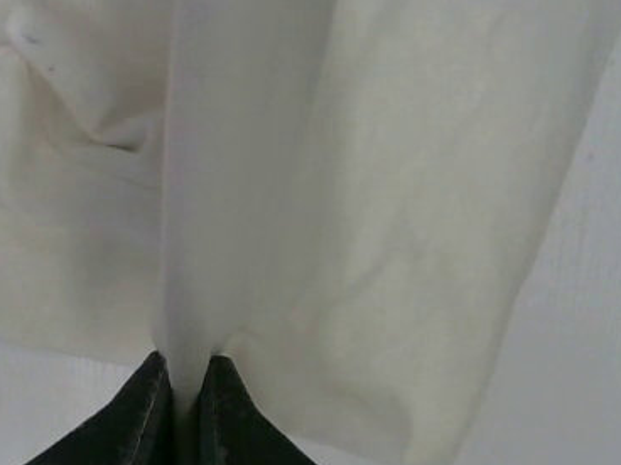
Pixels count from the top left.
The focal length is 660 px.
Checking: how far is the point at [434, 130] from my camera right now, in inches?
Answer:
10.4 in
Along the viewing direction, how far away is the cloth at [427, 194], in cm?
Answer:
26.7 cm
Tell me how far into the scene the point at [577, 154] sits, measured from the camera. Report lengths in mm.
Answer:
279 mm
